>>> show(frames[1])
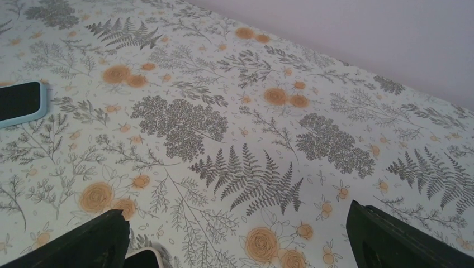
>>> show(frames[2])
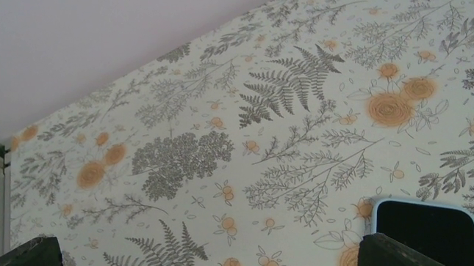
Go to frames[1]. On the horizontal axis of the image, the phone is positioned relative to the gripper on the left.
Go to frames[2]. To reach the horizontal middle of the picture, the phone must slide left.
